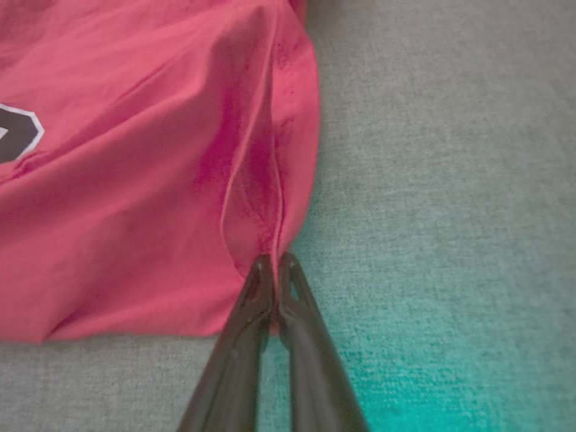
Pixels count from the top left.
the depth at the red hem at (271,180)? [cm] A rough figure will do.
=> 11 centimetres
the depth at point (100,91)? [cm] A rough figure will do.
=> 14 centimetres
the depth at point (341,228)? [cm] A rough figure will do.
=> 11 centimetres
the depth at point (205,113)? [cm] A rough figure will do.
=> 12 centimetres
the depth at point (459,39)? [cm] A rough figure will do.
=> 14 centimetres
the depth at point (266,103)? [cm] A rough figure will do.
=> 12 centimetres
